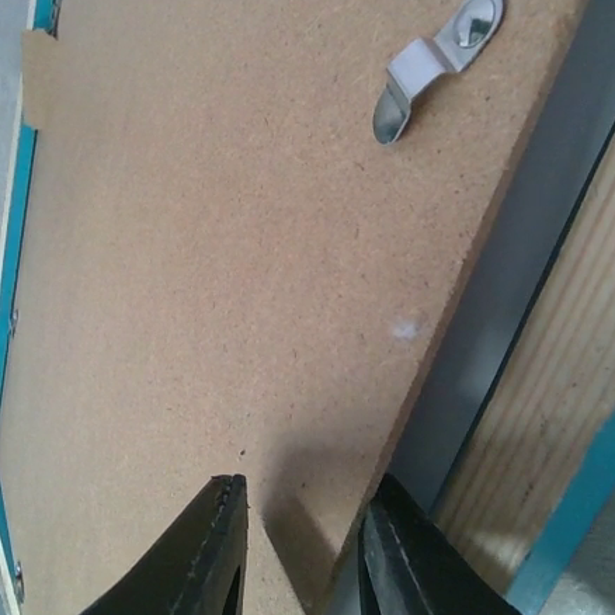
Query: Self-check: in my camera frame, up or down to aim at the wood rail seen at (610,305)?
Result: up
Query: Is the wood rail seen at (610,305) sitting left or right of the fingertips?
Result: right
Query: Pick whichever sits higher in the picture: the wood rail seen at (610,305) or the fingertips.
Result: the wood rail seen at (610,305)
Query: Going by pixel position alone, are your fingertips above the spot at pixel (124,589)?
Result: yes
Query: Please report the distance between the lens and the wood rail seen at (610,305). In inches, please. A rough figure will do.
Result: 3
